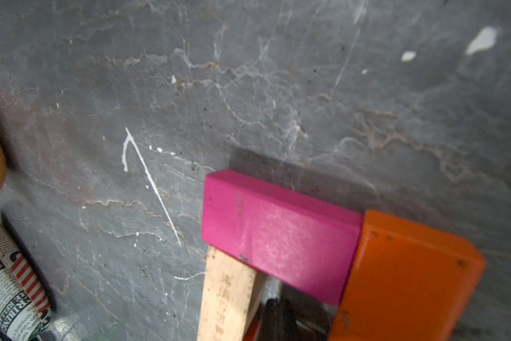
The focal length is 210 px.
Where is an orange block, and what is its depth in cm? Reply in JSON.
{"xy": [405, 294], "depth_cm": 6.0}
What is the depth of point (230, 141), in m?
0.093
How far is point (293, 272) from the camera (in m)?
0.075
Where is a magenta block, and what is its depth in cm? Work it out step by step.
Pixel: (276, 234)
Opposite edges: (202, 210), (352, 261)
Apparent size = sqrt((352 - 202)^2 + (261 - 210)^2) = 158 px
Actual size: about 5.9 cm
Depth = focal length * actual size / apparent size = 210 * 5.9 / 158 = 7.8 cm
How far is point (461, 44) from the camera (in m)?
0.056
